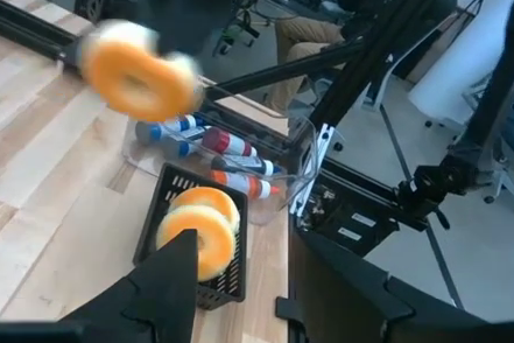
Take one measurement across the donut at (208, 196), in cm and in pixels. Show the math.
Physical size: about 7.1 cm
Edge pixels: (179, 194), (239, 215)
Apparent size = sqrt((239 - 179)^2 + (215 - 194)^2) = 64 px
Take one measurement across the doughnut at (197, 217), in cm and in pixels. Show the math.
Physical size: about 7.5 cm
Edge pixels: (167, 213), (228, 262)
Apparent size = sqrt((228 - 167)^2 + (262 - 213)^2) = 78 px
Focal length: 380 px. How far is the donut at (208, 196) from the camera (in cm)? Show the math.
Distance = focal length * physical size / apparent size = 380 * 7.1 / 64 = 42.2 cm
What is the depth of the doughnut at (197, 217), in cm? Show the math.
Distance = focal length * physical size / apparent size = 380 * 7.5 / 78 = 36.5 cm
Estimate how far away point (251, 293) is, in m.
0.437
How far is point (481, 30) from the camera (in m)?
3.778
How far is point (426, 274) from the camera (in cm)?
213.7
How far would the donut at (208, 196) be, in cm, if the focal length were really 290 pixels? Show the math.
Distance = focal length * physical size / apparent size = 290 * 7.1 / 64 = 32.2 cm
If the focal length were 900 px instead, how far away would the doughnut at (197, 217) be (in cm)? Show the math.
Distance = focal length * physical size / apparent size = 900 * 7.5 / 78 = 86.5 cm
